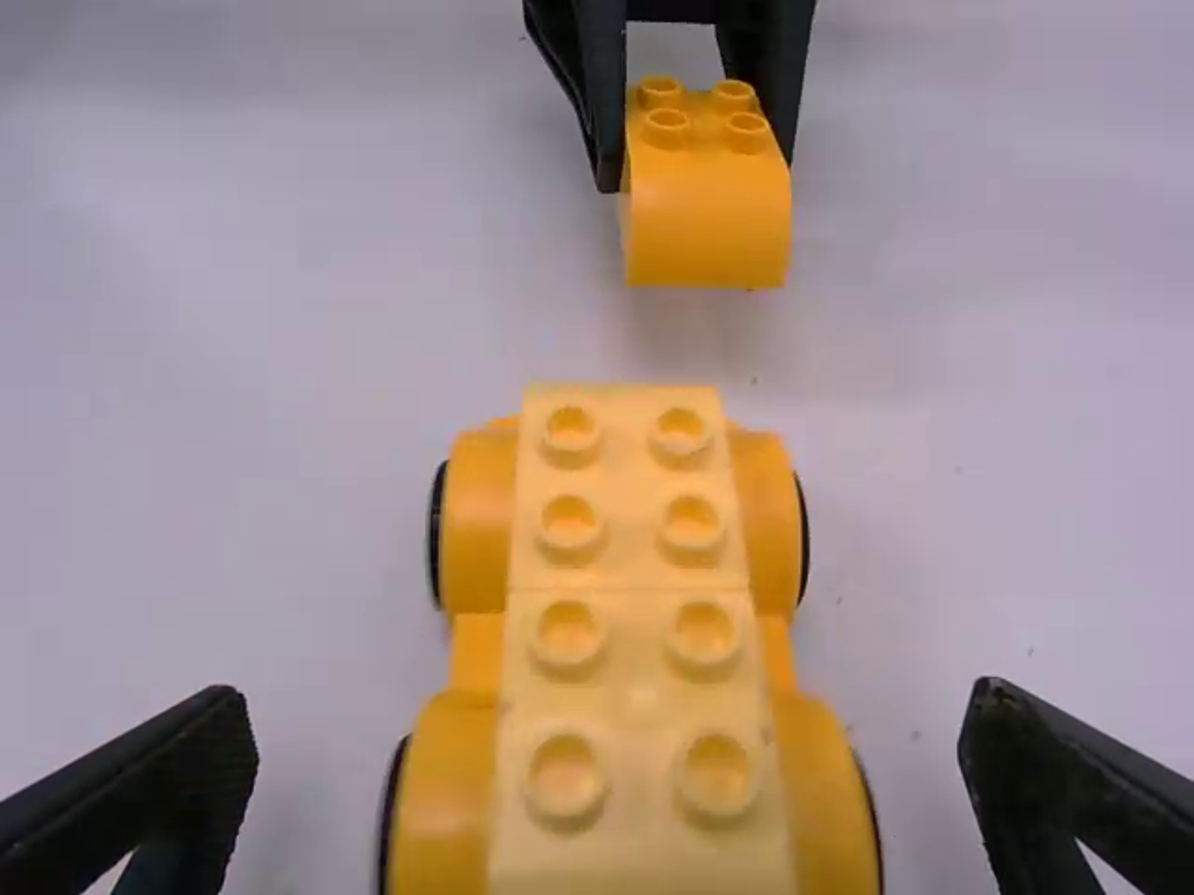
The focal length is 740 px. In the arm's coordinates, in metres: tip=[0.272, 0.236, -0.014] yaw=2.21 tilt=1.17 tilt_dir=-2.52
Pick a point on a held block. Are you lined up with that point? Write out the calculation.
Held block: at (704, 217)
Where the gripper would land if lowered vertically: (604, 724)
Offset right in the picture ≈ 0.019 m
Offset up in the picture ≈ 0.092 m
Picture right, in the arm's axes = (cos(yaw), sin(yaw)) = (cos(2.21), sin(2.21)) = (-0.597, 0.803)
Picture up, in the arm's axes = (-sin(yaw), cos(yaw)) = (-0.803, -0.597)
Move = offset right · picture right + offset up · picture up = 0.019 · (-0.597, 0.803) + 0.092 · (-0.803, -0.597) = (-0.085, -0.040) m
Goal = tip + move = (0.272, 0.236) + (-0.085, -0.040) = (0.187, 0.196) m
Length of the move = √((-0.085)² + (-0.040)²) = 0.094 m
Lined up (within 0.02 m)? 0.094 ≥ 0.02, so no
